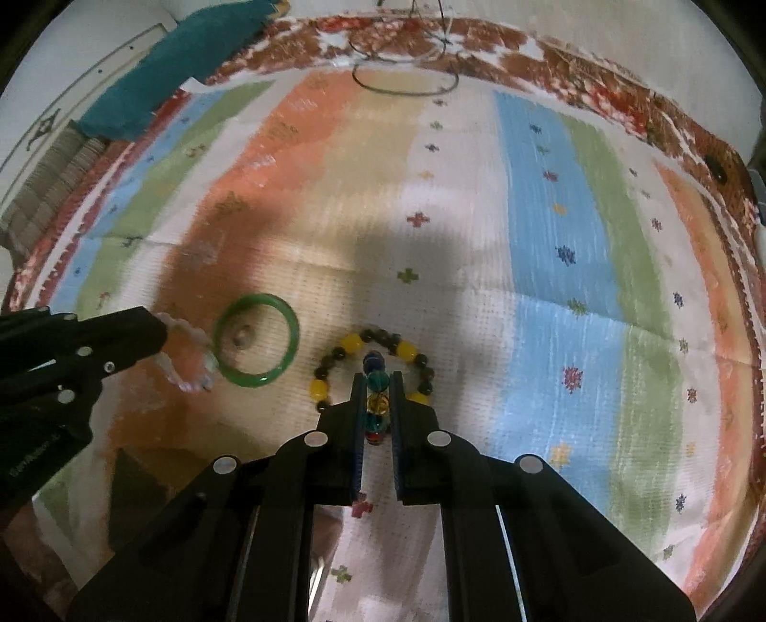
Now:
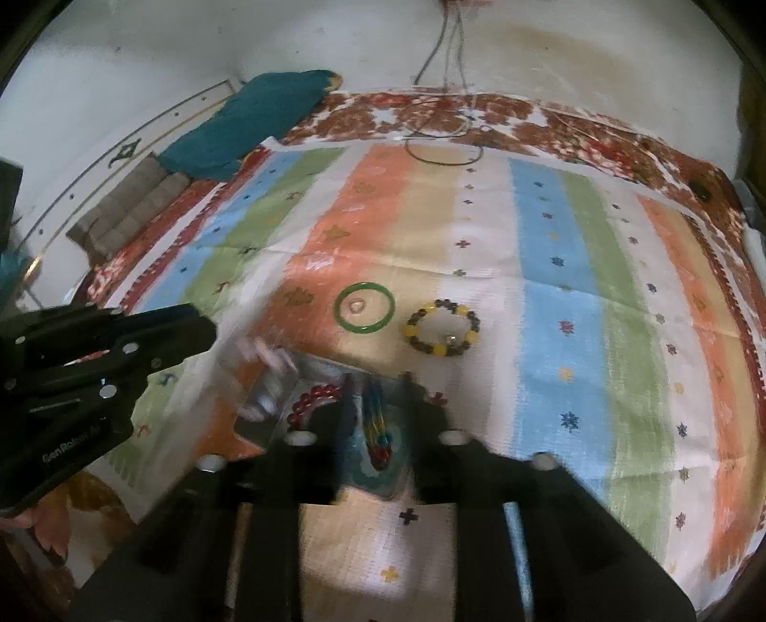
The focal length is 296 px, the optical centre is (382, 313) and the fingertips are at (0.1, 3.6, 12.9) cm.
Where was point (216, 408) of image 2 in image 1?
[108, 472]
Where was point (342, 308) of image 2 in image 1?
[223, 342]
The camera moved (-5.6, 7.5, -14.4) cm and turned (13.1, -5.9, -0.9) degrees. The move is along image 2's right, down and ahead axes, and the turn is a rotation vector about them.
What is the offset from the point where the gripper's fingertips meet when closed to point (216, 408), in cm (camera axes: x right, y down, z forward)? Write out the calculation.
Same point in image 1: (108, 472)
Lens distortion: too large to triangulate
Depth by eye ≈ 27.7 cm
Right of the camera ≈ -18.3 cm
Down from the camera ≈ 10.5 cm
From the fingertips = (right, down, depth) − fingertips = (-18.3, 10.5, 27.7) − (0.1, 3.6, 12.9) = (-18.4, 6.9, 14.8) cm
Between the fingers? no
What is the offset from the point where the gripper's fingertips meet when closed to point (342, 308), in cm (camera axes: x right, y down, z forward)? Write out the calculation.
Same point in image 1: (223, 342)
Lens distortion: large, but it has little effect on this depth
Corrected for the turn = (223, 342) rotated by (-13.1, 5.9, 0.9) degrees = (253, 408)
Disparity in y = 408 − 308 = 100 px
Pixels from centre = 408 − 313 = 95 px
Depth = (focal length × move down − pixels from centre × move ahead) / disparity = (296 × 7.5 − 95 × (-14.4)) / 100 = (2220 − (-1368)) / 100 = 3588 / 100 = 35.9 cm
Right of the camera = (x − centre x) × depth / focal length = (342 − 382) × 35.9 / 296 = -4.9 cm
Down from the camera = (y − centre y) × depth / focal length = (308 − 313) × 35.9 / 296 = -0.6 cm
From the fingertips = (right, down, depth) − fingertips = (-4.9, -0.6, 35.9) − (0.1, 3.6, 12.9) = (-5.0, -4.2, 23.0) cm
Between the fingers? no
